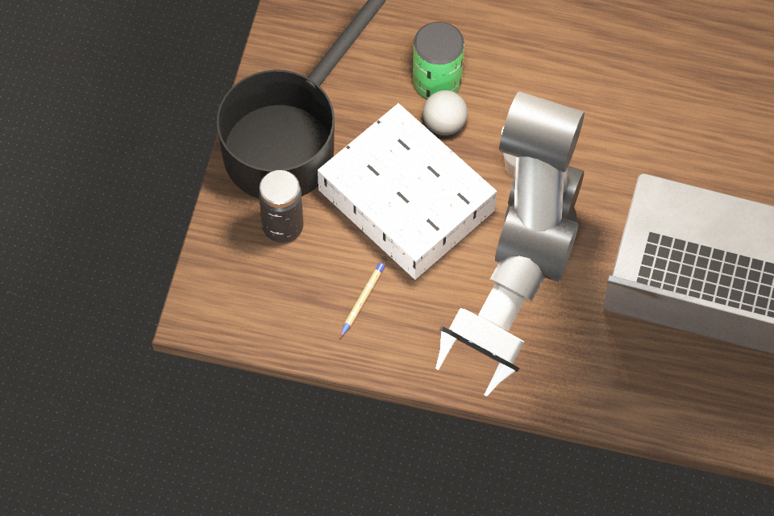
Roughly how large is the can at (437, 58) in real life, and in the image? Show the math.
True size ≈ 10.4 cm
Endpoints: (437, 91), (439, 21)
Size in the image = √((439 - 437)² + (91 - 21)²) = 70 px
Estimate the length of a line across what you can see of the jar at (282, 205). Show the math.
True size ≈ 5.8 cm
Endpoints: (260, 207), (301, 204)
Size in the image = √((301 - 260)² + (207 - 204)²) = 41 px
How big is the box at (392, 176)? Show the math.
True size ≈ 21.2 cm
Endpoints: (353, 140), (460, 240)
Size in the image = √((460 - 353)² + (240 - 140)²) = 146 px
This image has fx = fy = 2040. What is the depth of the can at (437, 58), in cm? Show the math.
Depth = focal length × true size / size in the image = 2040 × 10.4 / 70 = 303.1 cm
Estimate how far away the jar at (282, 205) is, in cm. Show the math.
Depth = focal length × true size / size in the image = 2040 × 5.8 / 41 = 288.6 cm
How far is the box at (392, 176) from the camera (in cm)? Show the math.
Depth = focal length × true size / size in the image = 2040 × 21.2 / 146 = 296.2 cm
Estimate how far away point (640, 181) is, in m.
2.987
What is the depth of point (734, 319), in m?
2.715
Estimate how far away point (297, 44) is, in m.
3.104
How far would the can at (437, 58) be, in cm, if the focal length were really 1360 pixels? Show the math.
Depth = focal length × true size / size in the image = 1360 × 10.4 / 70 = 202.1 cm
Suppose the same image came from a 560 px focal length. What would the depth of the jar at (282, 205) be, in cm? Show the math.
Depth = focal length × true size / size in the image = 560 × 5.8 / 41 = 79.2 cm
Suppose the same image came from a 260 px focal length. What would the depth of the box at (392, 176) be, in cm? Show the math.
Depth = focal length × true size / size in the image = 260 × 21.2 / 146 = 37.8 cm
